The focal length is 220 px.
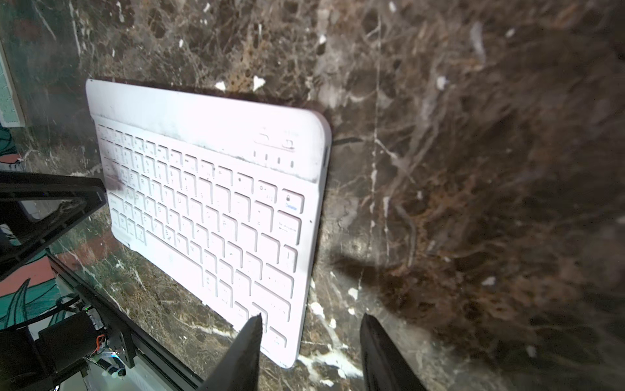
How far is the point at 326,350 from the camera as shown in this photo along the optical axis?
128 mm

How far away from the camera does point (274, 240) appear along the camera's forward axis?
12.1 centimetres

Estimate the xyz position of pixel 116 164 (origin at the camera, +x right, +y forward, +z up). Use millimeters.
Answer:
(-182, 206, 32)

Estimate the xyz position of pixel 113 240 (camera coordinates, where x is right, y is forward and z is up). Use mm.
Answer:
(-241, 268, -45)

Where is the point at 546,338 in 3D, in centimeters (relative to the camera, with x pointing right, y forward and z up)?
(8.1, 7.5, -4.4)

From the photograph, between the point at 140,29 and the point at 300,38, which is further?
the point at 140,29

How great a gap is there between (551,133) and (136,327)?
42.8 cm

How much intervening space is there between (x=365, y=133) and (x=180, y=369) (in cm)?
31.2

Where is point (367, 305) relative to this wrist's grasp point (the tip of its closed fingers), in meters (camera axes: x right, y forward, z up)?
(0.028, 0.013, 0.003)

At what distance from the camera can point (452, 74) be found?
0.237 feet

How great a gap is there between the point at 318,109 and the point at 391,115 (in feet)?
0.104

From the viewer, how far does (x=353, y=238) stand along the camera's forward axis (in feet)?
0.340

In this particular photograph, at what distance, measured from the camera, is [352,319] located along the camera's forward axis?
114 millimetres

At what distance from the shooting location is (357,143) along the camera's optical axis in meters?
0.093

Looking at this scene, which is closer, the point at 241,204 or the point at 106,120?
the point at 241,204

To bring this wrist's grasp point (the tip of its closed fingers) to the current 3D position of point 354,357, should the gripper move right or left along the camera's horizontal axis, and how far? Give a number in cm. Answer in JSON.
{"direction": "right", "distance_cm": 2.4}

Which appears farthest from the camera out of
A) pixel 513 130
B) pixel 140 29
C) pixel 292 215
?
pixel 140 29

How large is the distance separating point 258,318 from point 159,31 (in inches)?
6.73

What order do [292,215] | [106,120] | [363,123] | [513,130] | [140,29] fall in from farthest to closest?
[106,120]
[140,29]
[292,215]
[363,123]
[513,130]

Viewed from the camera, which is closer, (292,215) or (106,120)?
(292,215)

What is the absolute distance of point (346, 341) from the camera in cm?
11.9

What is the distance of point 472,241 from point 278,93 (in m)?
0.101

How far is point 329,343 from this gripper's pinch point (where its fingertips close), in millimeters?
41

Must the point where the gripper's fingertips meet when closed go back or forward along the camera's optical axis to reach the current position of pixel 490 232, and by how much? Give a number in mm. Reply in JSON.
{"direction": "back", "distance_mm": 19}

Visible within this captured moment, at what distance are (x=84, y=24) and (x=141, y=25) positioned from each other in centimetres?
9.0

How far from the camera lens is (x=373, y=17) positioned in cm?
8.0

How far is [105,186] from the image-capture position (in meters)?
0.231
